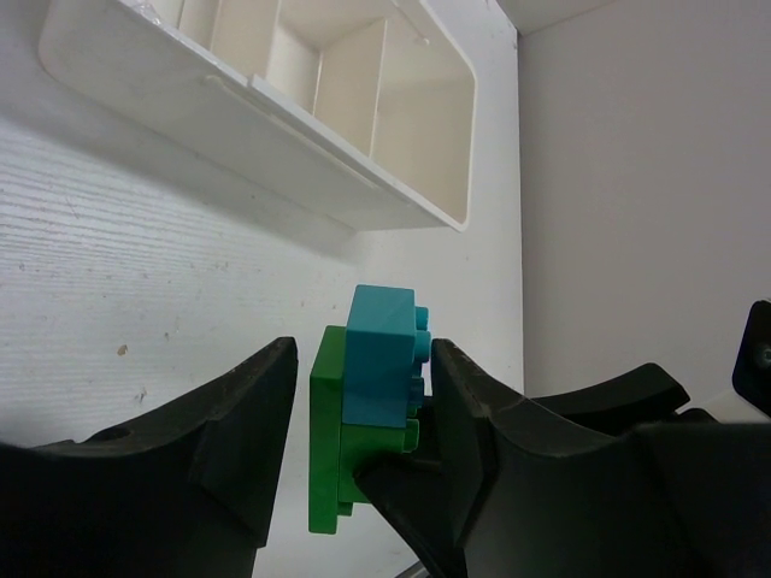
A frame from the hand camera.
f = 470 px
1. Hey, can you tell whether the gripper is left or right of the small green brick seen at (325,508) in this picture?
Right.
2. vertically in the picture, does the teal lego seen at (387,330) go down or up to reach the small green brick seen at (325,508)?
Down.
